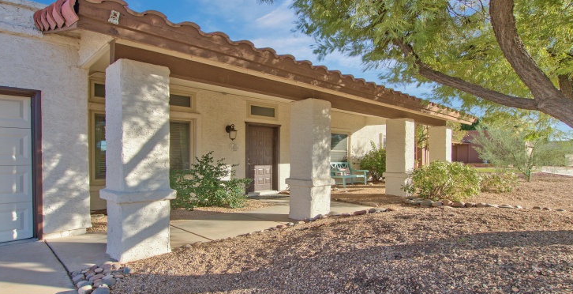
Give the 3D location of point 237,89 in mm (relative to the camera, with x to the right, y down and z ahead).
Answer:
(-708, -818, 5036)

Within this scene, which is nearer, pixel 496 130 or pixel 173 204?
pixel 173 204

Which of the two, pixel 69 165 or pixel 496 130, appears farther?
pixel 496 130

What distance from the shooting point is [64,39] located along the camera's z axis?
4.65 m

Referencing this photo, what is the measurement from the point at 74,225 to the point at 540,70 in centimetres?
632

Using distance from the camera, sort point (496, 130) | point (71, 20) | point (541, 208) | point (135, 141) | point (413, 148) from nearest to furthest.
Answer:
point (71, 20) < point (135, 141) < point (541, 208) < point (413, 148) < point (496, 130)

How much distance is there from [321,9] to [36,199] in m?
4.80

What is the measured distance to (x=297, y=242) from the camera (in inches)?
162

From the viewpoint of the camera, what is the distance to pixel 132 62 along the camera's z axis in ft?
12.4

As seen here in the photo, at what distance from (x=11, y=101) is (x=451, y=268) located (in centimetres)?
534

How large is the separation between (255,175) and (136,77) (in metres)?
6.02

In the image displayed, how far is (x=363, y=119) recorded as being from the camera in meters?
13.2

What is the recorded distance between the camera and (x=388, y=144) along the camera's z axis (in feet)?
30.1

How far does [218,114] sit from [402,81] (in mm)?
4363

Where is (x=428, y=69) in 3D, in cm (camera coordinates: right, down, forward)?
(221, -120, 550)

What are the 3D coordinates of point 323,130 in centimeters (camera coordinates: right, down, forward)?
(65, -29, 613)

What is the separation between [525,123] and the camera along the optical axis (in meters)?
8.23

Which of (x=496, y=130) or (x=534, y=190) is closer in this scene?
(x=534, y=190)

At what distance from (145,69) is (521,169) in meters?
13.1

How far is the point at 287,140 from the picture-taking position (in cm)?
1037

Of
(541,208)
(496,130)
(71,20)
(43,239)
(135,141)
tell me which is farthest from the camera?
(496,130)

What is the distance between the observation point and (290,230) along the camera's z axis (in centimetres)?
499

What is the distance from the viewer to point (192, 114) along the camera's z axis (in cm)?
797
